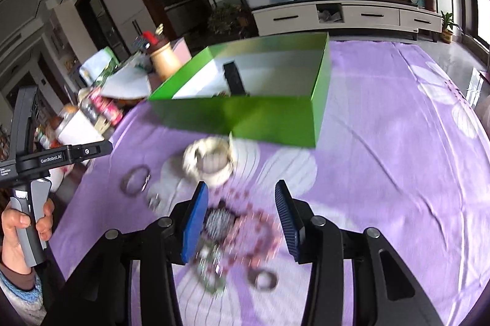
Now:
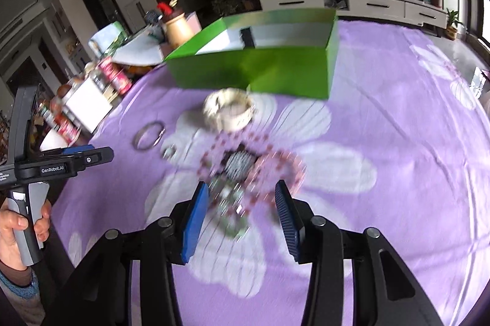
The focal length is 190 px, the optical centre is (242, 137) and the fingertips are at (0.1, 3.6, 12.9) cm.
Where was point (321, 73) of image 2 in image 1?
[308, 120]
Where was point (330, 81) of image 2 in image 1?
[318, 127]
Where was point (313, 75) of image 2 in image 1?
[299, 121]
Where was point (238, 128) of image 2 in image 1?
[219, 183]
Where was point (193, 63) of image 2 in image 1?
[174, 107]
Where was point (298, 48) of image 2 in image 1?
[280, 97]
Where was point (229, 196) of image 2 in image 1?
[208, 256]
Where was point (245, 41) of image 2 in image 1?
[228, 78]
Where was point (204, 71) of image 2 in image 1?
[186, 115]
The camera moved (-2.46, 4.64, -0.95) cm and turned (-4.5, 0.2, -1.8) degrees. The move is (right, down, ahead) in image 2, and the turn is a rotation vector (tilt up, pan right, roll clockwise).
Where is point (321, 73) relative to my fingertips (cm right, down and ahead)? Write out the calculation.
In image 1: (308, 120)
Lens distortion: too large to triangulate
Depth ≈ 19.6 cm
Right of the camera ≈ 9.1 cm
Down from the camera ≈ -7.4 cm
From the fingertips = (right, down, depth) - fingertips = (9.1, -7.4, 19.6) - (0.1, 3.6, 12.9) = (9.0, -11.0, 6.7) cm
If I closed now, would that point be between the fingertips? no
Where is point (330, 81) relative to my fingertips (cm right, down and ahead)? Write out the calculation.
In image 1: (318, 127)
Lens distortion: too large to triangulate
Depth ≈ 21.9 cm
Right of the camera ≈ 11.3 cm
Down from the camera ≈ -7.2 cm
From the fingertips = (right, down, depth) - fingertips = (11.3, -7.2, 21.9) - (0.1, 3.6, 12.9) = (11.2, -10.8, 9.0) cm
If I closed now, would that point be between the fingertips? no
